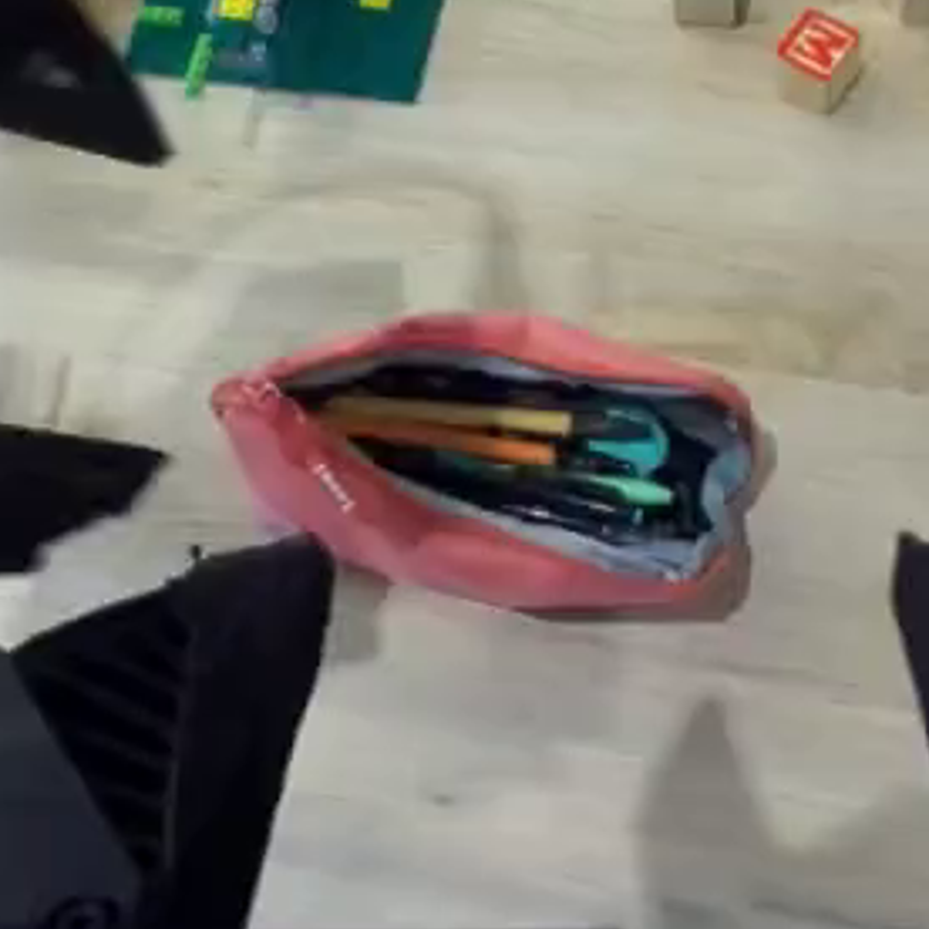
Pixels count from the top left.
the pink bag grasp width: 11.3 cm.
